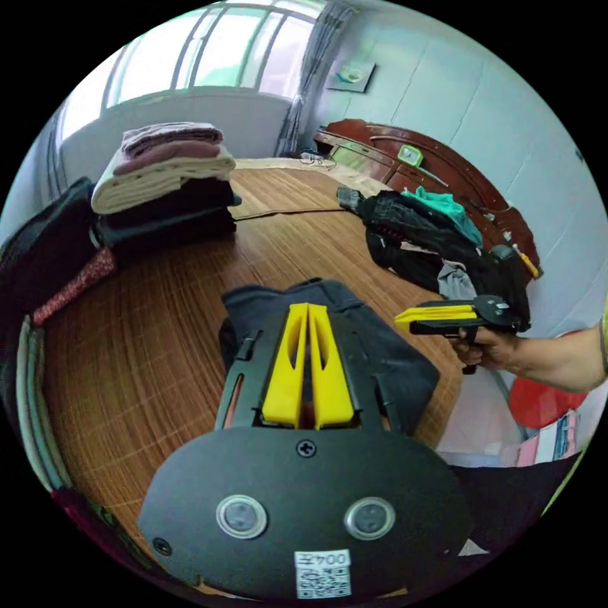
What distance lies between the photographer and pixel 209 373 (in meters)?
0.280

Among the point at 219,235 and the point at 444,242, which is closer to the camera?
the point at 219,235

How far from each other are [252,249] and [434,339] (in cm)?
61.4

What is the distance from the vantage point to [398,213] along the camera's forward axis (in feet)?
2.356

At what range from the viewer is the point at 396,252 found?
638 mm

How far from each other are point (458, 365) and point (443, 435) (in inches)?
9.13

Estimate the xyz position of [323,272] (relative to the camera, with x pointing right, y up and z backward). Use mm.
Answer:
(49, 109, -513)

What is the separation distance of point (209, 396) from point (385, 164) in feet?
6.784

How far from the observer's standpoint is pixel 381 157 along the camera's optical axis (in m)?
1.278

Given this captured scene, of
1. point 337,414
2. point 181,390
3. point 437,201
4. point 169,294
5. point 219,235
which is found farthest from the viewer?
point 437,201

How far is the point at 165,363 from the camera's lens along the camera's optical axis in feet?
0.866

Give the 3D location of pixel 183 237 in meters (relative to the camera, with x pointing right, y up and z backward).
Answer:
(-0.343, 0.201, -0.407)

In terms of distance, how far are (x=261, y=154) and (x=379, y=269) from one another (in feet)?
8.024

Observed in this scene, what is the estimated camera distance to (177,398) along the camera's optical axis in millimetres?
238

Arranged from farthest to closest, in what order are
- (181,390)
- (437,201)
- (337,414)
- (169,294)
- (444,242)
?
(437,201), (444,242), (169,294), (181,390), (337,414)

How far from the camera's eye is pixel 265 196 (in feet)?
2.391

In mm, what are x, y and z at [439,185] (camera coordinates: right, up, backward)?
(1119, 1054, -1038)

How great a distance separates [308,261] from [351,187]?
117.7 centimetres

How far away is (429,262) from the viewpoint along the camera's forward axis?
71.3cm

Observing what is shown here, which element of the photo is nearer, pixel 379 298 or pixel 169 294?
pixel 169 294

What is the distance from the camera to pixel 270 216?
0.625 m

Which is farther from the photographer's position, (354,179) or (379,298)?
(354,179)

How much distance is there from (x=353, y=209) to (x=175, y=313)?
92.0cm
